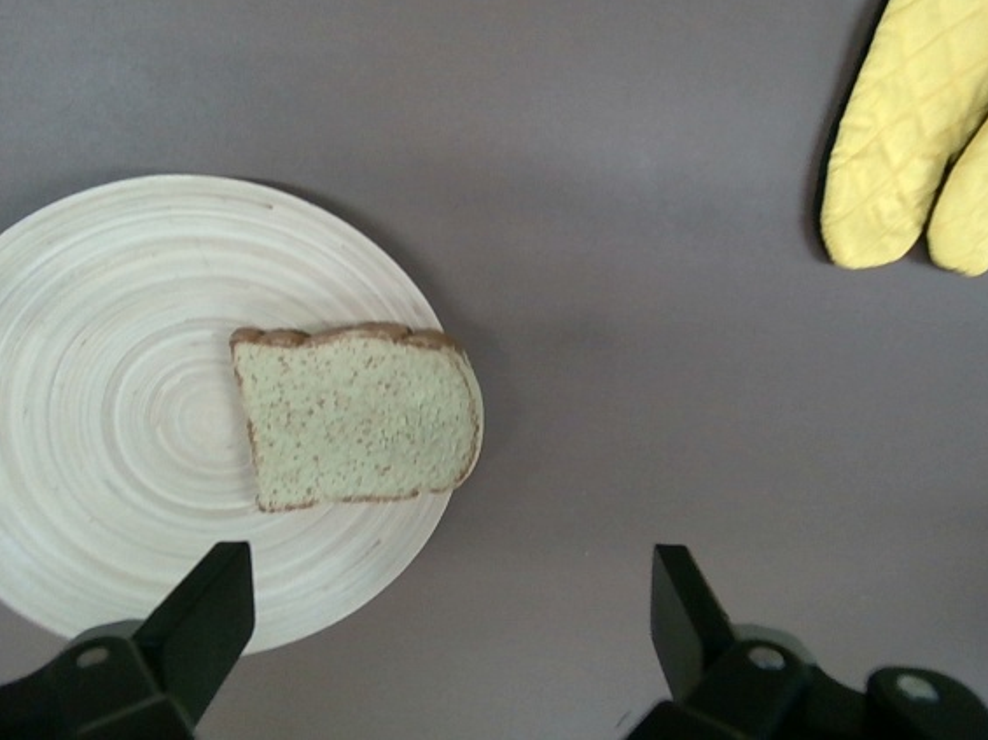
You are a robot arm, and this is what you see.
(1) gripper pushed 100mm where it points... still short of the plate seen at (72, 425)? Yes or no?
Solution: Yes.
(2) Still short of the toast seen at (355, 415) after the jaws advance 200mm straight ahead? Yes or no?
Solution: Yes.
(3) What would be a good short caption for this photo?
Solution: Bread slice on a round plate
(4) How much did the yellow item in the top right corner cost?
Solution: I can't tell its price from the photo.
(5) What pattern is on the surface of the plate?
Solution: Concentric rings
